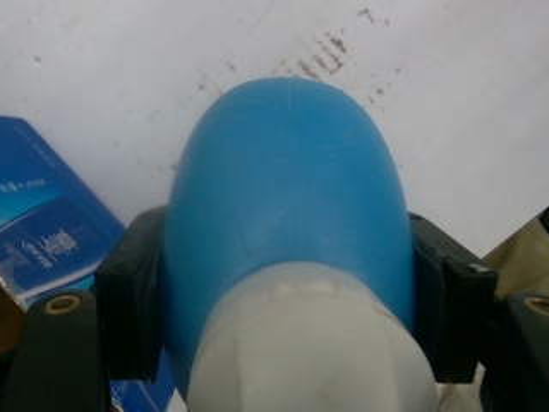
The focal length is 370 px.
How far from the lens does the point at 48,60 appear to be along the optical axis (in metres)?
0.315

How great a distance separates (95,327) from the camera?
0.199ft

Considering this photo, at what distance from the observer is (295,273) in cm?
6.5

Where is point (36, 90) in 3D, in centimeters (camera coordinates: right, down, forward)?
(-21.6, -10.6, 31.8)

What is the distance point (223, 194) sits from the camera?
79mm

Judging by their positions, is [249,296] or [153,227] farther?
[153,227]

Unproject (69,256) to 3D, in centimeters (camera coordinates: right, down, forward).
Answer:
(-13.9, 3.4, 24.1)

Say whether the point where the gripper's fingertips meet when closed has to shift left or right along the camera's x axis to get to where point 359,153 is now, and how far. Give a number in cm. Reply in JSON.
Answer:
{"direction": "right", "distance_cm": 2.0}

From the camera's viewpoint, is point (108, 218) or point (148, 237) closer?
point (148, 237)

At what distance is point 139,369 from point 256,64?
299 mm

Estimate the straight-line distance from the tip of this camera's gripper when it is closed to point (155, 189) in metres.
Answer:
0.253

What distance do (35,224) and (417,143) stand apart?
316 millimetres

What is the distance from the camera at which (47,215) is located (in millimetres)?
251

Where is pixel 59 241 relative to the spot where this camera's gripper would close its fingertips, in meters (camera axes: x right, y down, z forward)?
(-0.147, 0.017, 0.129)

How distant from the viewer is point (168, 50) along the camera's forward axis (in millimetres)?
321

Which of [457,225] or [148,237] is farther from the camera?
[457,225]

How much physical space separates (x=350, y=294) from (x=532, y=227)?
1.814ft

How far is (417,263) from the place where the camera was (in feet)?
0.291

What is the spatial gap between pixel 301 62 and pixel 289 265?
29.5 cm

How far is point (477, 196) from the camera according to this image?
1.179ft

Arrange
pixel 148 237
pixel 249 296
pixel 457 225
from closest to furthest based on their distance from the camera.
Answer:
pixel 249 296, pixel 148 237, pixel 457 225

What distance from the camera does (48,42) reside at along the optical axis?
12.32 inches

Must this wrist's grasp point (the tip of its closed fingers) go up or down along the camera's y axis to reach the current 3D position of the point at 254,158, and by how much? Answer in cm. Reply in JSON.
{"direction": "up", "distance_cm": 1.8}

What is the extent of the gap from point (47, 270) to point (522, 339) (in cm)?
23.2

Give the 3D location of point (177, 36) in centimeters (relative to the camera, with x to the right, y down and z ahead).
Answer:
(-8.5, -14.8, 31.9)

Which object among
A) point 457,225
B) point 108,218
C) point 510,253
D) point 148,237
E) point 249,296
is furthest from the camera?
point 510,253

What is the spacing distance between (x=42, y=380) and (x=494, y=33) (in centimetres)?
40.0
